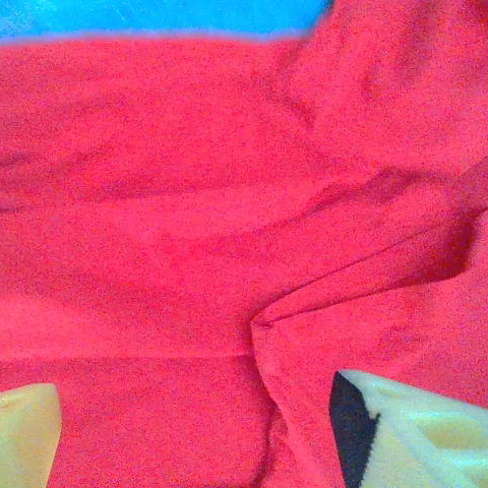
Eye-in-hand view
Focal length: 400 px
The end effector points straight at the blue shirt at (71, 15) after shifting 6.2 centimetres to the left and 8.9 centimetres up.
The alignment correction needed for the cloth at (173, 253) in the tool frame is 1.1 centimetres to the left and 2.3 centimetres down.
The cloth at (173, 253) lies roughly 11.9 centimetres from the fingertips.
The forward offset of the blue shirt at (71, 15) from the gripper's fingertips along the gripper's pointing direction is 15.7 centimetres.
